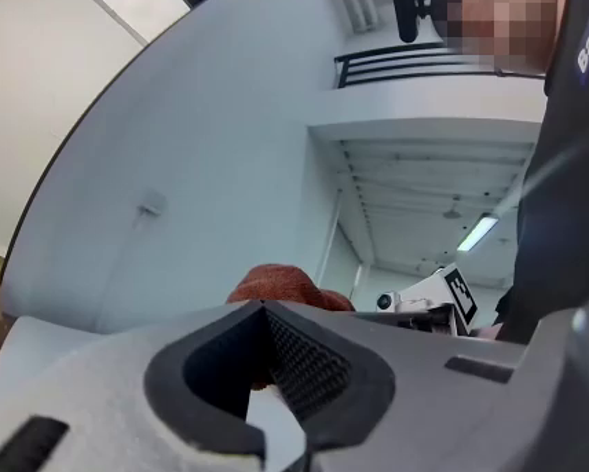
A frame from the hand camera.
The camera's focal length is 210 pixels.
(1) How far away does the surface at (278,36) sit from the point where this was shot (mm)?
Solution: 1032
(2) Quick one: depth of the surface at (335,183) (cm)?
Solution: 226.9
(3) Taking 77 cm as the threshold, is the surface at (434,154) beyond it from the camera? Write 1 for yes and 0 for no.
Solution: 1
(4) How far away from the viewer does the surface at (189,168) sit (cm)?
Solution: 74.4
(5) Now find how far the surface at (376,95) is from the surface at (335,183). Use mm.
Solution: 1042
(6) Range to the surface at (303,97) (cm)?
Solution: 142.2
